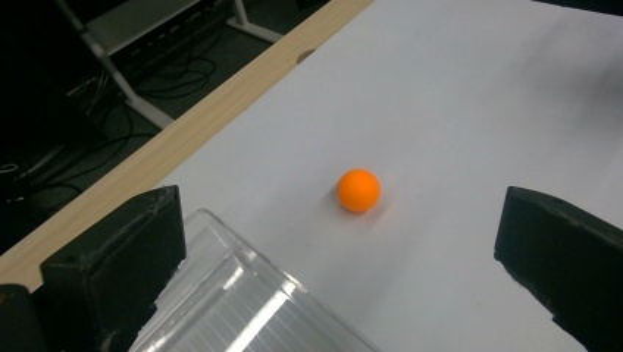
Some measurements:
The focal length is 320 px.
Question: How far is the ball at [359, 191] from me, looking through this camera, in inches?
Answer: 11.3in

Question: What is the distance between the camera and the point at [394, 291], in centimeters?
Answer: 26.7cm

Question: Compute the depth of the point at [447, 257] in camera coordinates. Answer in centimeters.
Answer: 27.8cm

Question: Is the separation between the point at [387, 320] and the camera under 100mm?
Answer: nope

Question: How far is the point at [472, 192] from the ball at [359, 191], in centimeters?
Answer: 11.6cm

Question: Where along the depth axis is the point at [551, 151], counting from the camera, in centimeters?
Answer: 32.5cm

